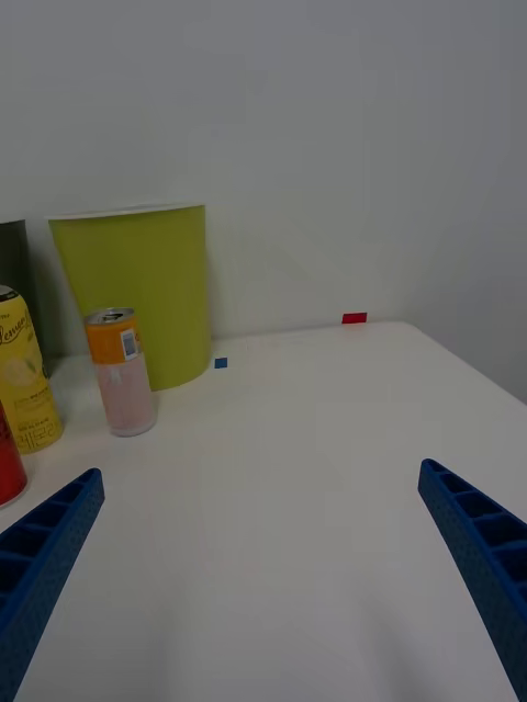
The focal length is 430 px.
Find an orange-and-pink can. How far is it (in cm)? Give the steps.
Location: (120, 370)
Edges: (106, 308), (136, 434)
Size in pixels = sqrt((136 - 106)^2 + (434 - 308)^2) = 130 px
Actual size ≈ 14.1 cm
Depth = focal length * actual size / size in pixels = 430 * 14.1 / 130 = 46.6 cm
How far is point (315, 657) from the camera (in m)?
0.244
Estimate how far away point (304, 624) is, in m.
0.263
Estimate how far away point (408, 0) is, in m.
0.571
